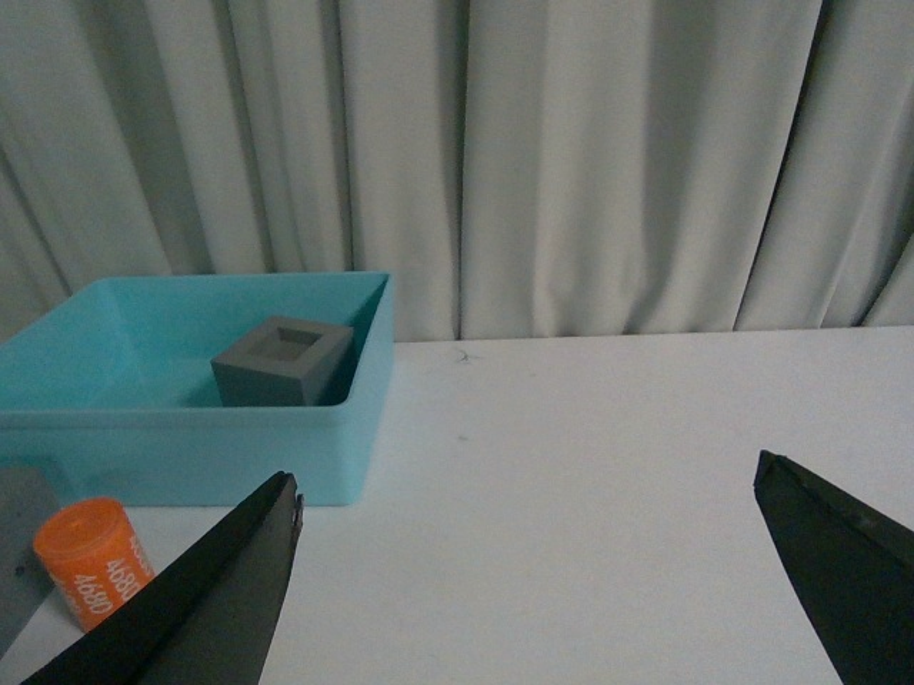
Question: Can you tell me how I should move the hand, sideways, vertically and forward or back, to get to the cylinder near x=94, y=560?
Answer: left: 217 mm, then down: 198 mm, then forward: 143 mm

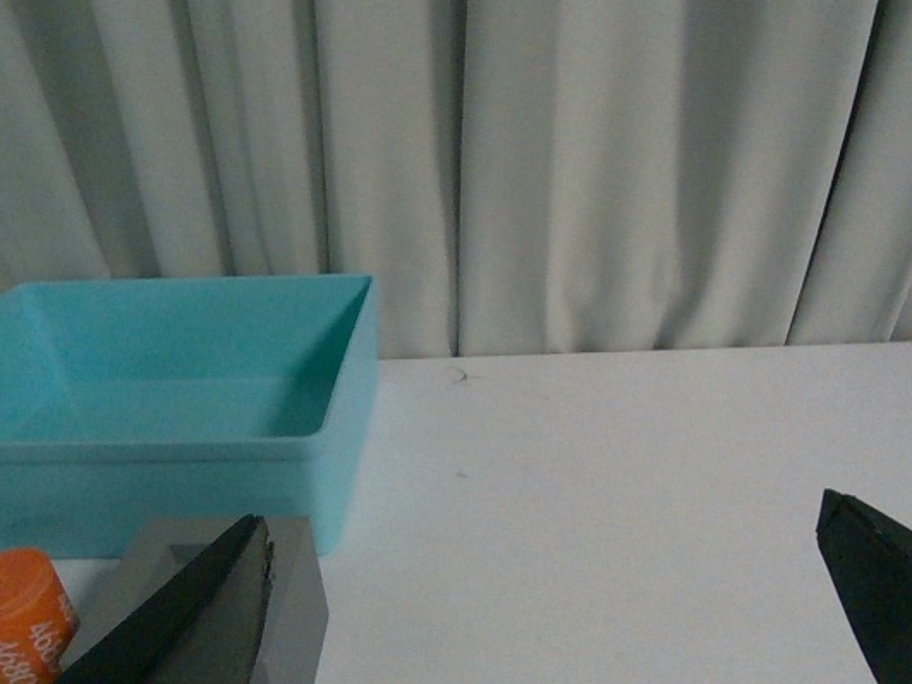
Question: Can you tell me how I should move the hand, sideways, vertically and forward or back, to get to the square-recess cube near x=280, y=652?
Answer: left: 91 mm, then down: 200 mm, then forward: 129 mm

